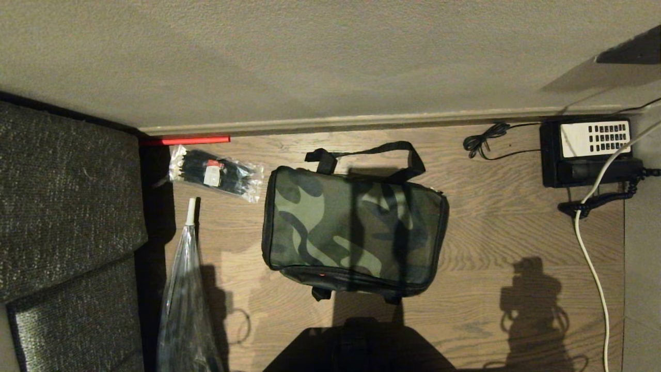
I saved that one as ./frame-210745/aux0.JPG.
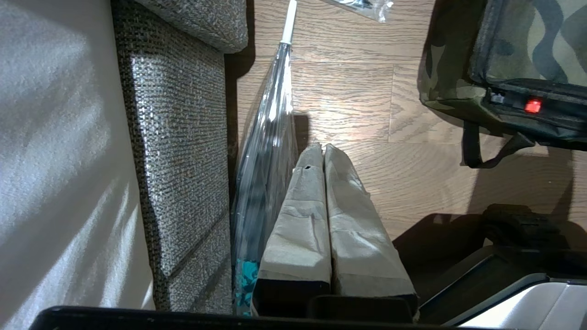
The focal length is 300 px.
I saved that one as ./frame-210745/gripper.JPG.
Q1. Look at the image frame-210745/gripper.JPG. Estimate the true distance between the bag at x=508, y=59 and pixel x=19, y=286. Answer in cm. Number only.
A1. 45.5

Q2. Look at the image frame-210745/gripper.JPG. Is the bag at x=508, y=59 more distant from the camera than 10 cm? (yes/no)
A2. yes

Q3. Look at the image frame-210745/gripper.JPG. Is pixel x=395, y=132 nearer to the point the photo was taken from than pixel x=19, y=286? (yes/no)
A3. no

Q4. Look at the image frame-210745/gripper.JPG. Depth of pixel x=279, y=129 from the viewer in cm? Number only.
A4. 49.8

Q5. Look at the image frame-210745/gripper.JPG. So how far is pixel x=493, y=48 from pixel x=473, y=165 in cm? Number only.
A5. 22.9

